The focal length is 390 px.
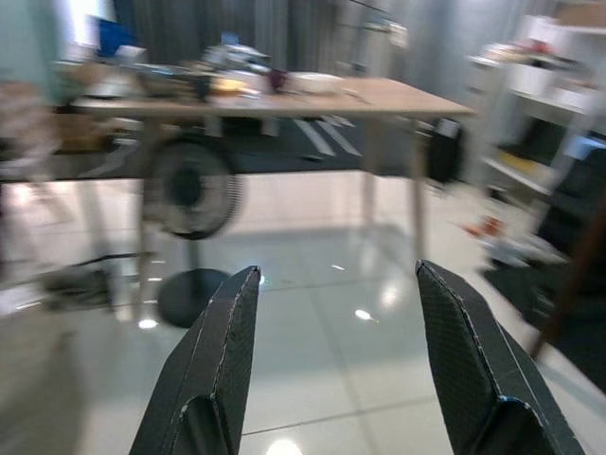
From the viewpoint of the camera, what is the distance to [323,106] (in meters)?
1.051

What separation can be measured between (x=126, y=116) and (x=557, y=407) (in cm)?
104.2

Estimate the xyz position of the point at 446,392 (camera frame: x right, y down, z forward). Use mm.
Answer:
(31, 37, 84)

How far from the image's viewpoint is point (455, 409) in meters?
0.080

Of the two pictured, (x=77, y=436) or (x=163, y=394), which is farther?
(x=77, y=436)

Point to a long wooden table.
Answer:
[379, 96]

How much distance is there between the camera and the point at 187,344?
0.263 feet

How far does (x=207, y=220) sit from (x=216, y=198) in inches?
2.86

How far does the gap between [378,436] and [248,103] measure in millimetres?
911

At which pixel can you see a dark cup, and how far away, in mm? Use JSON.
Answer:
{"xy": [276, 77], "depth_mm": 1182}

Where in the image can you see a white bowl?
[314,82]

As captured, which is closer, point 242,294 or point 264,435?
point 242,294

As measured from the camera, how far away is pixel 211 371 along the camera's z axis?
0.072m

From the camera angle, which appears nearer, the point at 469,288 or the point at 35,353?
the point at 469,288

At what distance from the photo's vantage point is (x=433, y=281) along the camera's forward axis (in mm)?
98

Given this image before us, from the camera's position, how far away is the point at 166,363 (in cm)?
7.9

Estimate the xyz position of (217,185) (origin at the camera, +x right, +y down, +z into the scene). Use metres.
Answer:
(-0.274, -0.121, 1.194)

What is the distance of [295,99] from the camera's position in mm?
1135

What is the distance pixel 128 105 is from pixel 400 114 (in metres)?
0.703

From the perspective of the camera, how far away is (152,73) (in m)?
1.038
